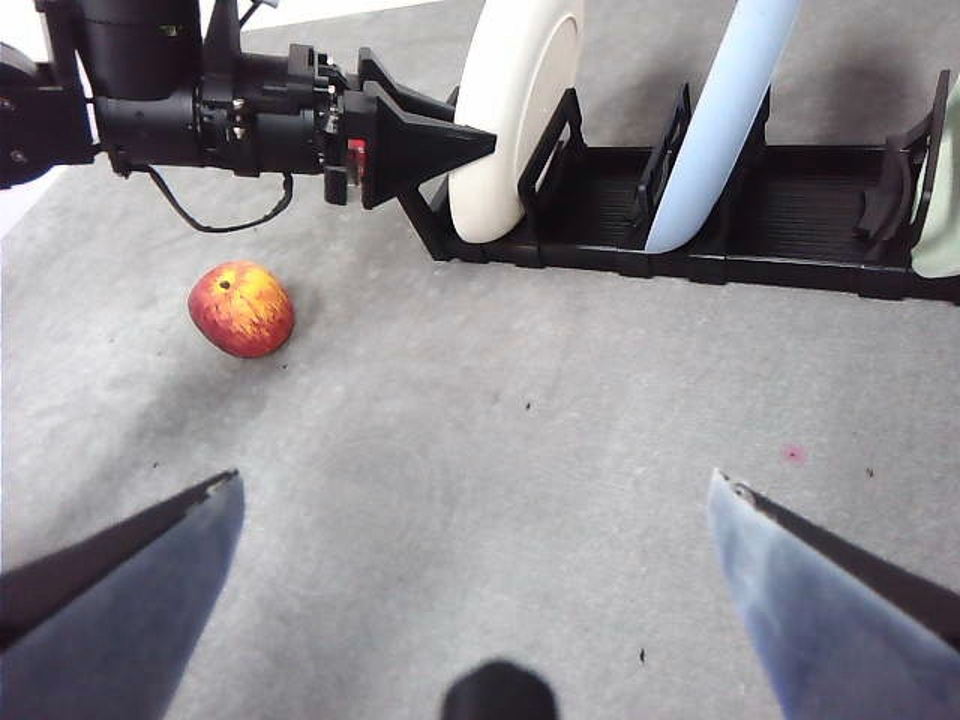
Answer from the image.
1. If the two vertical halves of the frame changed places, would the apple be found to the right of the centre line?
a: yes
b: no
a
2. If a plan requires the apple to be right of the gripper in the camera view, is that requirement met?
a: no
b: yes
a
